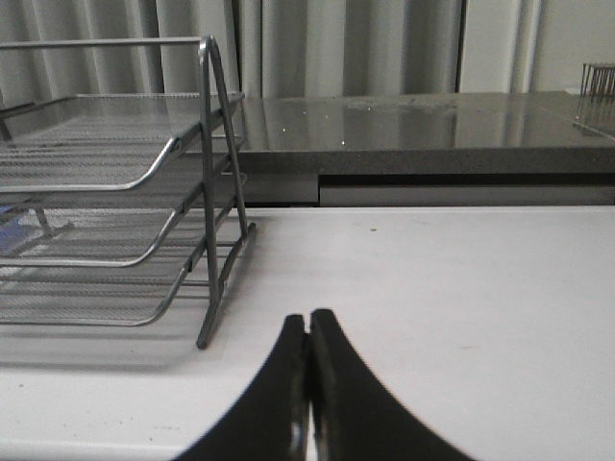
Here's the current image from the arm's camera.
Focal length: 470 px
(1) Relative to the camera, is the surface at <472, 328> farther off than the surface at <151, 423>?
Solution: yes
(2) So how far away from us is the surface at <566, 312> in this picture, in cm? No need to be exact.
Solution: 47 centimetres
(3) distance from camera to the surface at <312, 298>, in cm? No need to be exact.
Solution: 51 centimetres
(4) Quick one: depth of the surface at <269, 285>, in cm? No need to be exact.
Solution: 54 centimetres
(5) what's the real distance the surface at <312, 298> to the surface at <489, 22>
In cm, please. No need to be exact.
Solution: 102 centimetres
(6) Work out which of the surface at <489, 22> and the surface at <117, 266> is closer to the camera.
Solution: the surface at <117, 266>
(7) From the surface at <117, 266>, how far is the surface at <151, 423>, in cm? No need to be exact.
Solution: 12 centimetres
